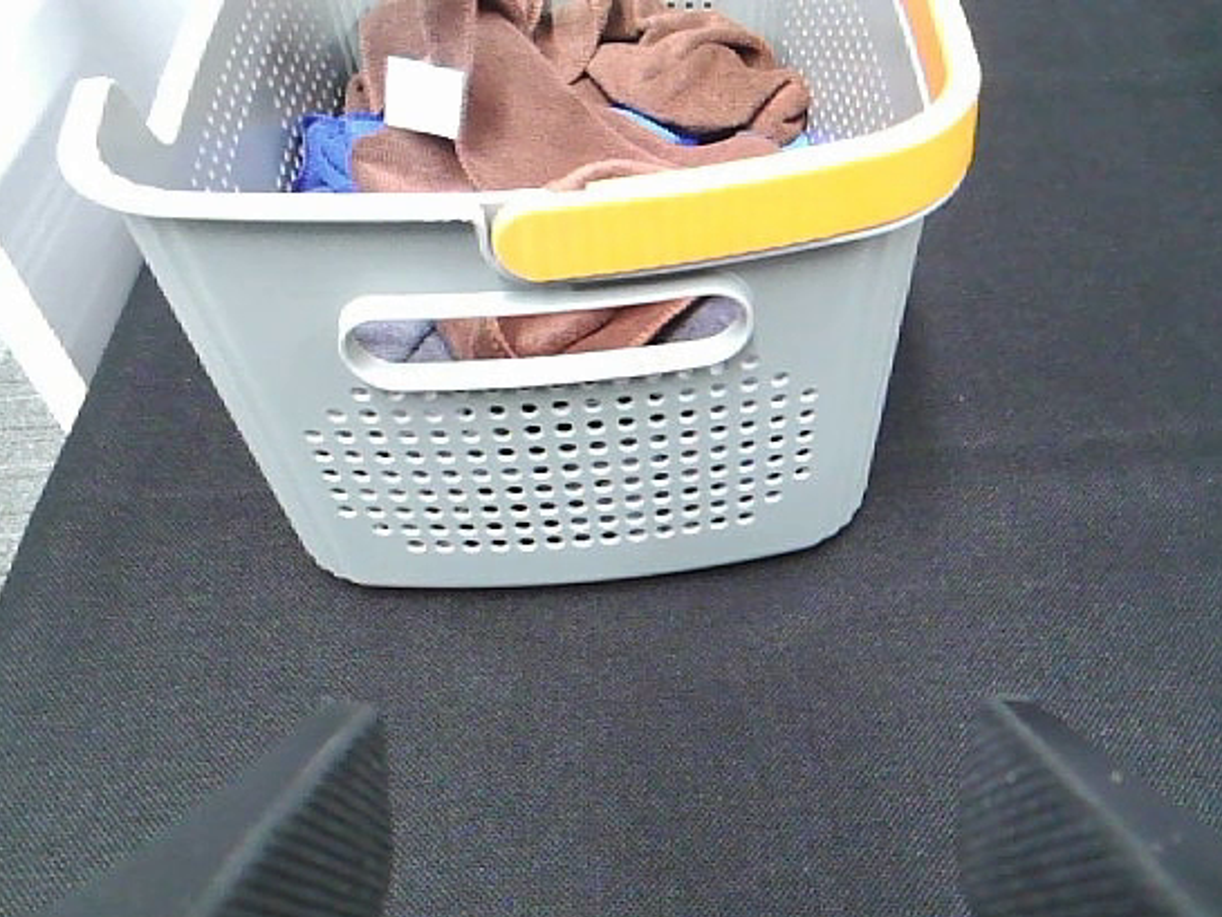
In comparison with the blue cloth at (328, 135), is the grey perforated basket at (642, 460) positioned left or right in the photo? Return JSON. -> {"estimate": "right"}
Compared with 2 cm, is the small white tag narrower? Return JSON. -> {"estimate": false}
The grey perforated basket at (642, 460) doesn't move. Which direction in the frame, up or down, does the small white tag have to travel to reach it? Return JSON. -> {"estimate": "down"}
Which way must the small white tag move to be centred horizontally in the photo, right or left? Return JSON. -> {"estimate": "right"}
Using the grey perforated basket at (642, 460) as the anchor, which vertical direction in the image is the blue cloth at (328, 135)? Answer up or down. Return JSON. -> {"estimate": "up"}
